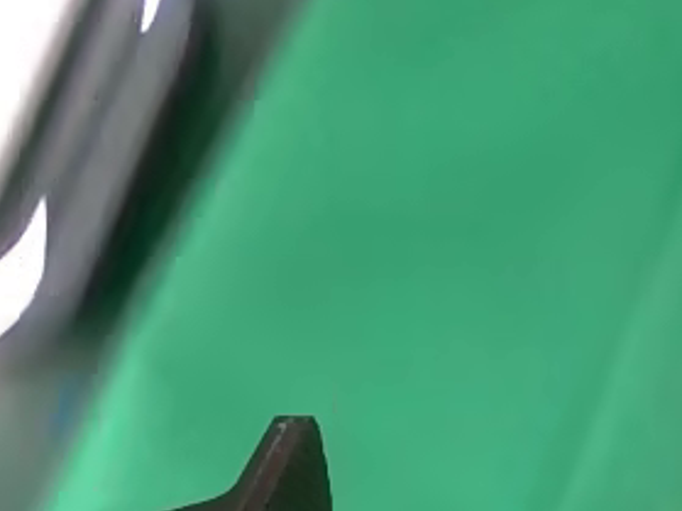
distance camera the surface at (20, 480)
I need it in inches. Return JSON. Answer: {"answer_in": 15.1}
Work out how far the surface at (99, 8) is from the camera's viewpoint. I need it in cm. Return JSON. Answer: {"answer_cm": 40.3}
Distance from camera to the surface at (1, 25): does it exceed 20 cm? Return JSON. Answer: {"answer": true}
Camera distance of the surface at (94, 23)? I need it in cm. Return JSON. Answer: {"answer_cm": 40.2}
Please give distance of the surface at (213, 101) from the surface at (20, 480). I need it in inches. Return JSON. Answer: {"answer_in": 5.7}
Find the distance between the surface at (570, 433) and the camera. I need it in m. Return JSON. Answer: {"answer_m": 0.368}
